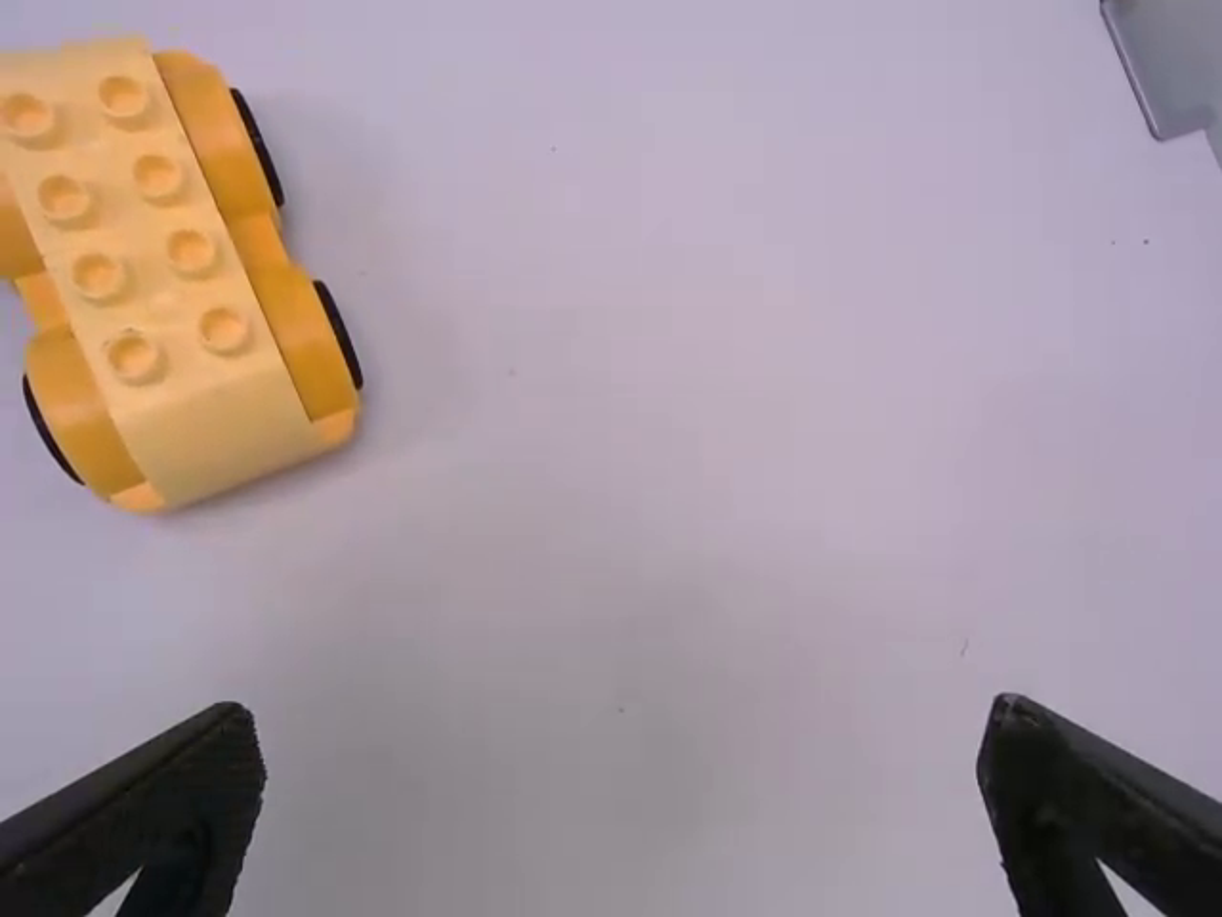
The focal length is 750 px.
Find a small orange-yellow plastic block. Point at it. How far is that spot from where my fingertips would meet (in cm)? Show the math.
Where the fingertips would meet: at (618, 742), depth ≈ 9.5 cm
Small orange-yellow plastic block: at (146, 272), depth ≈ 13.8 cm
Ahead = object depth - fingertip depth = 13.8 - 9.5 = 4.3 cm
Right of the fingertips ≈ -8.7 cm
Down from the fingertips ≈ -7.1 cm
Distance = √(ahead² + right² + down²) = √(4.3² + (-8.7)² + (-7.1)²) = 12.0 cm
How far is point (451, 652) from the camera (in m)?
0.184
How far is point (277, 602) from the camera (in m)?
0.174
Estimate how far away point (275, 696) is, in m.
0.171
